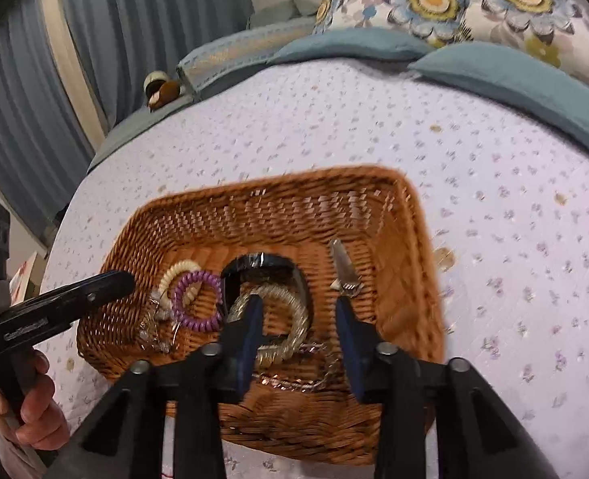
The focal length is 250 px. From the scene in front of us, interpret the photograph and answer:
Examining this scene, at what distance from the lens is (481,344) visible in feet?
0.414

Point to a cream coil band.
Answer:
(176, 271)

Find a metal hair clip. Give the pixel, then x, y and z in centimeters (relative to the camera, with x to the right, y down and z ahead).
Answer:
[344, 271], at (3.7, 2.4, 18.2)

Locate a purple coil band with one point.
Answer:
(196, 305)

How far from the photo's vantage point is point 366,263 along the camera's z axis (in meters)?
0.190

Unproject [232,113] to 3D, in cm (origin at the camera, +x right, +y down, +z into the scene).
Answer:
(-16.0, -32.3, 56.6)

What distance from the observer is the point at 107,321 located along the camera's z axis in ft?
0.590

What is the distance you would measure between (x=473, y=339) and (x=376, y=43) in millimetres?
639

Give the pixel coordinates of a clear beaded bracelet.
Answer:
(297, 313)

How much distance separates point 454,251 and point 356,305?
0.335ft

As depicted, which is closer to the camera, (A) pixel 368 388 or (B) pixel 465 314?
(A) pixel 368 388

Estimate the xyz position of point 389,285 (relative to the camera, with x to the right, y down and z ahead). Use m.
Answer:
(0.063, 0.031, 0.155)

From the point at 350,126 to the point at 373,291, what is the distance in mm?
325

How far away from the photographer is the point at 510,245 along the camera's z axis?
0.174 metres

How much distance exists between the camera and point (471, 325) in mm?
138

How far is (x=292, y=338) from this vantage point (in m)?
0.130

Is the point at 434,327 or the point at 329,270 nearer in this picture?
the point at 434,327

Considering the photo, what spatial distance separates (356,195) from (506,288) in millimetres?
151

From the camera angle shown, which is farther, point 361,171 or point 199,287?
point 199,287

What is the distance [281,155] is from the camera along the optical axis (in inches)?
13.83

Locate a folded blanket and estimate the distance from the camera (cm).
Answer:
[237,51], 81.0 cm

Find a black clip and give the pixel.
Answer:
[261, 263]

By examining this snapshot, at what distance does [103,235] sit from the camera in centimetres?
34.9
